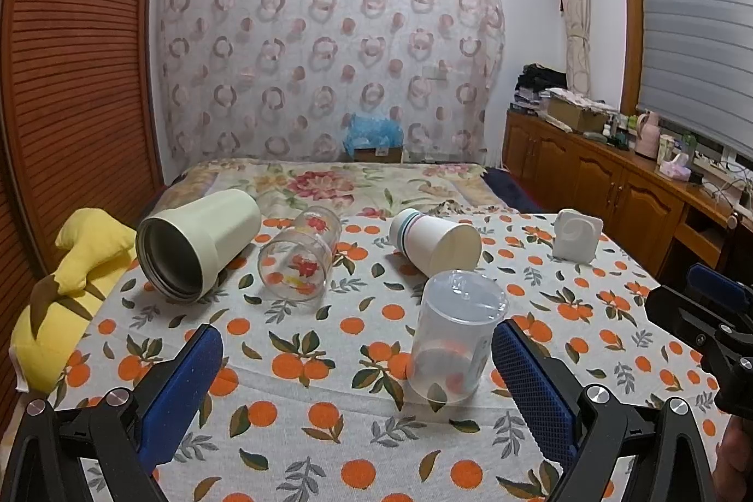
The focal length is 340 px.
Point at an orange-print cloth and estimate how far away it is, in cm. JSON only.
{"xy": [311, 456], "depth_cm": 17.4}
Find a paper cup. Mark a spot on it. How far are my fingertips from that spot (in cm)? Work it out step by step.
Where the fingertips would meet: pixel (357, 318), depth: about 13.1 cm
Paper cup: pixel (435, 244), depth: about 30.1 cm
Ahead = object depth - fingertip depth = 30.1 - 13.1 = 17.0 cm
Right of the fingertips: about 7.1 cm
Down from the fingertips: about -2.2 cm
Total distance = sqrt(ahead^2 + right^2 + down^2) = sqrt(17.0^2 + 7.1^2 + (-2.2)^2) = 18.6 cm
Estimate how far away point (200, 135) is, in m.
2.029
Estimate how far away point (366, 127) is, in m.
2.098
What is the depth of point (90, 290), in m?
0.426
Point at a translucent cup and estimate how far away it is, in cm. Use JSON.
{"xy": [463, 303], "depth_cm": 19.3}
